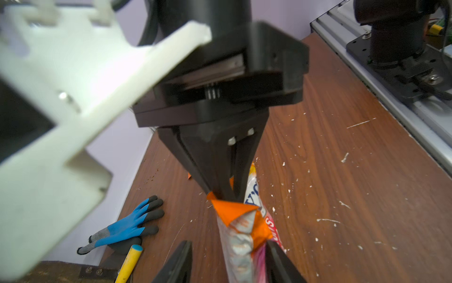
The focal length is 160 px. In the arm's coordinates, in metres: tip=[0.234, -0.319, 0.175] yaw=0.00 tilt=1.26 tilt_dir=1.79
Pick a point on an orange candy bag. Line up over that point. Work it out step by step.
Orange candy bag: pixel (241, 240)
Where the gripper would land: (226, 240)
Error right in the picture: about 0.006 m
Error up in the picture: about 0.001 m
Picture right, in the arm's axes = (cos(yaw), sin(yaw)) = (cos(0.00), sin(0.00)) = (1.000, 0.000)
Picture up, in the arm's axes = (-sin(yaw), cos(yaw)) = (0.000, 1.000)
Move = error right * picture right + error up * picture up = 0.006 * (1.000, 0.000) + 0.001 * (0.000, 1.000) = (0.006, 0.001) m
Target = tip + move = (0.234, -0.319) + (0.006, 0.001) = (0.240, -0.318) m
Length of the move = sqrt(0.006^2 + 0.001^2) = 0.006 m
Lined up before the move (within 0.02 m)? 0.006 < 0.02, so yes
